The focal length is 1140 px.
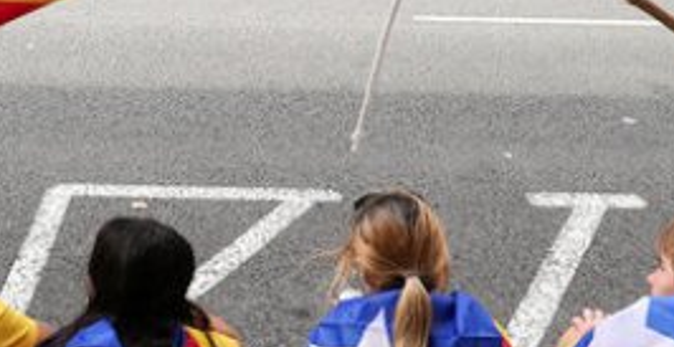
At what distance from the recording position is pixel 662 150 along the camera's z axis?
19.8 ft

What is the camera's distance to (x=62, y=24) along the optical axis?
26.4ft

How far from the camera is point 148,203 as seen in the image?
5.10 metres

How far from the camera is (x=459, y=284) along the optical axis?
456 cm

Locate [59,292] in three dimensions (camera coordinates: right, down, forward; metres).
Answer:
(-1.05, 0.45, 4.28)

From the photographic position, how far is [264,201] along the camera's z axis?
17.0 feet

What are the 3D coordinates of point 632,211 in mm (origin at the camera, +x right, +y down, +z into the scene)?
(1274, 159, 5282)

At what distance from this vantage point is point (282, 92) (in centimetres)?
675

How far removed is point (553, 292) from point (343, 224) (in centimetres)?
96

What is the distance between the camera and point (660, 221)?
5.22 metres

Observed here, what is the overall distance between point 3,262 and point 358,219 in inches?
92.9

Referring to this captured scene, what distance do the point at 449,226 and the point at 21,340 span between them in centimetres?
279

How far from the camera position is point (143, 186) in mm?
5257

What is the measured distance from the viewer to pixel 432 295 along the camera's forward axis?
2437 mm

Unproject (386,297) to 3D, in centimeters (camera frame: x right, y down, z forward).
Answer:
(10, 25, 241)
